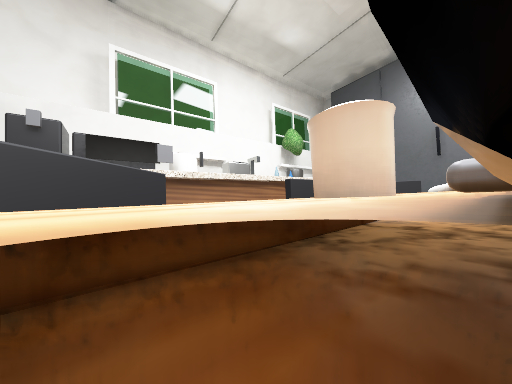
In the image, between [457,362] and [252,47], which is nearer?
[457,362]

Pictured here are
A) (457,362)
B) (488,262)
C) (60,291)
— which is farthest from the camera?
(488,262)

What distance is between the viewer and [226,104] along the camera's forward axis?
2.937 m

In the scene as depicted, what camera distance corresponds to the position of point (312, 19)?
2420mm

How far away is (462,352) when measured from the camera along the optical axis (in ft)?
0.241

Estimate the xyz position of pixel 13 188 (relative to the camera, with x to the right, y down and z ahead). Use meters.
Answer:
(-0.396, -0.006, 0.312)

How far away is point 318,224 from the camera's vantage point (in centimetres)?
30.4

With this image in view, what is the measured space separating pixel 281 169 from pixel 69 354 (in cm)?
322.3

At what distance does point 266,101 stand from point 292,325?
3757mm

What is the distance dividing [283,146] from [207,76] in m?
1.526

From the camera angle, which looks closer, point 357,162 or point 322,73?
point 357,162

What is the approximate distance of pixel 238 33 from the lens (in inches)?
101.66

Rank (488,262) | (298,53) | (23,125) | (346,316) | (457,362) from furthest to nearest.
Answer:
(298,53)
(23,125)
(488,262)
(346,316)
(457,362)

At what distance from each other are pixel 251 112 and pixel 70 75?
2.215 m

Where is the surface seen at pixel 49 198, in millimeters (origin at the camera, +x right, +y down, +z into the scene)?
(-389, 12, 360)

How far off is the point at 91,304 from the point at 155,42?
10.418 feet

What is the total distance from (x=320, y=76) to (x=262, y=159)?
2.080 m

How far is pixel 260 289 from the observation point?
0.131m

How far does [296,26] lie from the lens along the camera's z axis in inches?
98.85

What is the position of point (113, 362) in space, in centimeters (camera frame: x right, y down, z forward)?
(-5.6, 6.7, 7.5)

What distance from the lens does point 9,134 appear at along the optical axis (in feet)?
3.694

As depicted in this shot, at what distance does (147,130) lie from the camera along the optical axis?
2045 millimetres

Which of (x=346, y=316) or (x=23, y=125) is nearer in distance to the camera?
(x=346, y=316)
